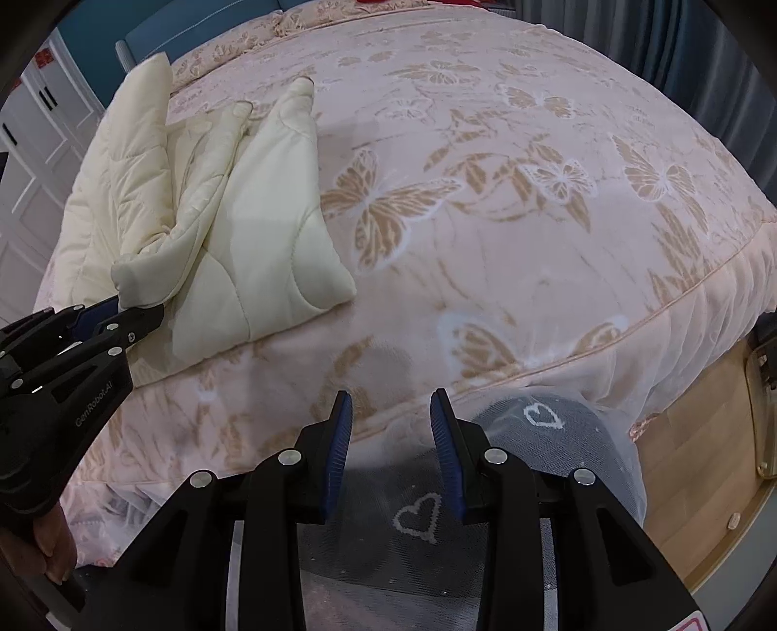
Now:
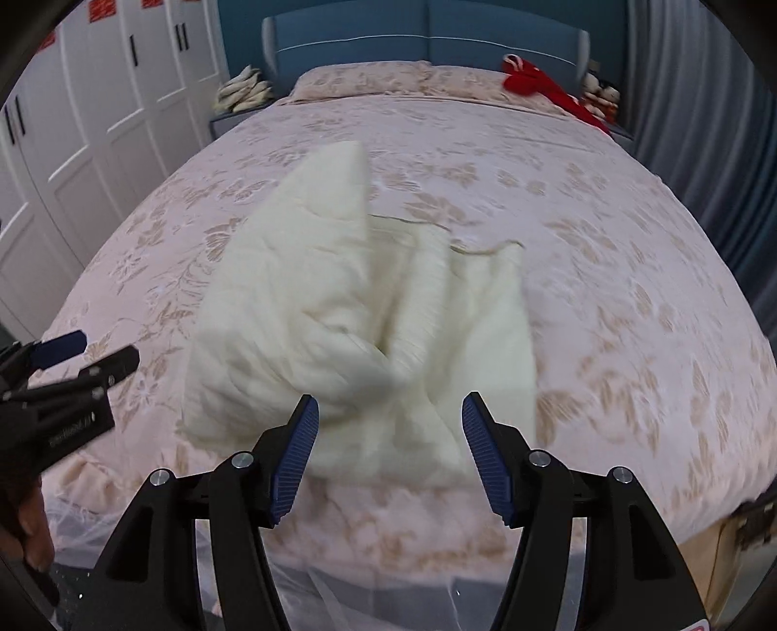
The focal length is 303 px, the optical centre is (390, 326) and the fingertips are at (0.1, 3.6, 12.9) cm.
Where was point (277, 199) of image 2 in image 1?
[91, 153]
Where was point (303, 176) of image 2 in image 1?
[108, 118]
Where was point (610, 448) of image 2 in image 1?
[500, 229]
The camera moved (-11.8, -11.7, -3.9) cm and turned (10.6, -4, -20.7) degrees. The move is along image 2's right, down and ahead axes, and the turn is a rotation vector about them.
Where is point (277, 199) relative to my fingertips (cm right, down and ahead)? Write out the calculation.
Match in image 1: (91, 153)
Lens distortion: too large to triangulate
Depth ~ 23.0 cm
Right of the camera ~ -9.8 cm
Down from the camera ~ -11.0 cm
Offset = (right, down, depth) - fingertips = (-9.8, -11.0, 23.0) - (0.1, 3.6, 12.9) = (-9.9, -14.6, 10.1) cm
Would closing now pinch that exact spot? no
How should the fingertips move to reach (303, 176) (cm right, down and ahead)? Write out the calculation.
Match in image 1: (108, 118)
Lens distortion: too large to triangulate
Depth ~ 23.3 cm
Right of the camera ~ -7.7 cm
Down from the camera ~ -13.2 cm
Offset = (right, down, depth) - fingertips = (-7.7, -13.2, 23.3) - (0.1, 3.6, 12.9) = (-7.8, -16.8, 10.4) cm
Would closing now pinch that exact spot? no
